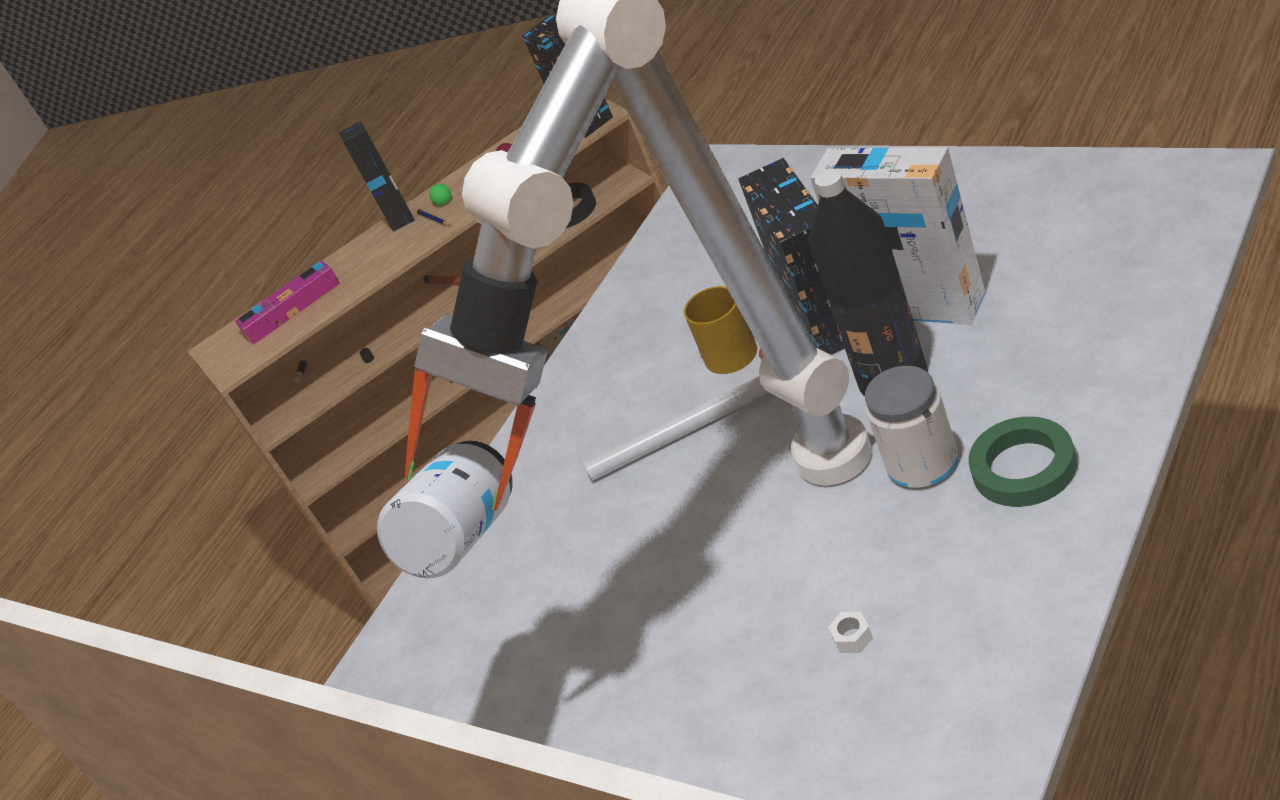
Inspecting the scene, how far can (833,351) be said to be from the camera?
6.547ft

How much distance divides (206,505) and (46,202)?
2.037m

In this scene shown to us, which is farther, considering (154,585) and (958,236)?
(154,585)

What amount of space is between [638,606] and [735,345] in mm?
396

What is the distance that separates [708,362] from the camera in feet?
6.702

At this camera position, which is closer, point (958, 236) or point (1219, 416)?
point (958, 236)

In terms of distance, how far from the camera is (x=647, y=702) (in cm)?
169.3

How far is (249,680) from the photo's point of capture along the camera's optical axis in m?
1.183

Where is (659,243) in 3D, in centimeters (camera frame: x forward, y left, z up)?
(230.7, -2.9, 23.1)

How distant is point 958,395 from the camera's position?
186.9 cm

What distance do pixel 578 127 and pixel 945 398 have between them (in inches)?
26.72

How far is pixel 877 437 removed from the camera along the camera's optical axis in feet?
5.753

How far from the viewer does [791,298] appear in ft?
6.647

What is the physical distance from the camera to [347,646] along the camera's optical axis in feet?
10.579

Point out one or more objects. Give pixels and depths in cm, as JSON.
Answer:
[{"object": "hammer", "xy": [676, 427], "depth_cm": 196.7}, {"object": "jar", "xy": [911, 426], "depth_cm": 171.2}]

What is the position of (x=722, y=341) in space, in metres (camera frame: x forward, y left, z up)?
(2.005, -0.106, 0.075)

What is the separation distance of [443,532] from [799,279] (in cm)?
65.7
